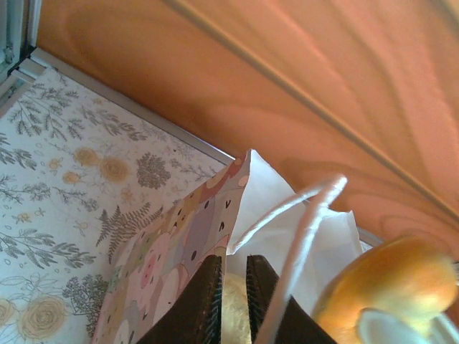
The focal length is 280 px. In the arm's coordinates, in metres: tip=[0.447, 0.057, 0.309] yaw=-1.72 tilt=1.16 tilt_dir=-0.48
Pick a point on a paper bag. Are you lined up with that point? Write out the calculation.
Paper bag: pixel (156, 263)
Spot straight below the gripper: (69, 326)
Error right in the image: about 0.024 m
Error up in the image: about 0.036 m
Image right, in the arm's axes = (cos(yaw), sin(yaw)) = (cos(-1.72), sin(-1.72)) = (-0.149, -0.989)
Image up, in the arm's axes = (-sin(yaw), cos(yaw)) = (0.989, -0.149)
Move = error right * image right + error up * image up = 0.024 * (-0.149, -0.989) + 0.036 * (0.989, -0.149) = (0.032, -0.029) m
Target = tip + move = (0.447, 0.057) + (0.032, -0.029) = (0.479, 0.028) m
Length of the move = sqrt(0.032^2 + (-0.029)^2) = 0.043 m
Lined up (within 0.02 m)? 0.043 >= 0.02, so no
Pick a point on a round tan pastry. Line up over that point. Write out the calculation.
Round tan pastry: pixel (233, 327)
Spot straight below the gripper: (69, 326)
Error right in the image: about 0.104 m
Error up in the image: about -0.005 m
Image right, in the arm's axes = (cos(yaw), sin(yaw)) = (cos(-1.72), sin(-1.72)) = (-0.149, -0.989)
Image up, in the arm's axes = (-sin(yaw), cos(yaw)) = (0.989, -0.149)
Move = error right * image right + error up * image up = 0.104 * (-0.149, -0.989) + (-0.005) * (0.989, -0.149) = (-0.020, -0.102) m
Target = tip + move = (0.447, 0.057) + (-0.020, -0.102) = (0.427, -0.045) m
Length of the move = sqrt((-0.020)^2 + (-0.102)^2) = 0.104 m
Already lined up (within 0.02 m)? 0.104 >= 0.02, so no
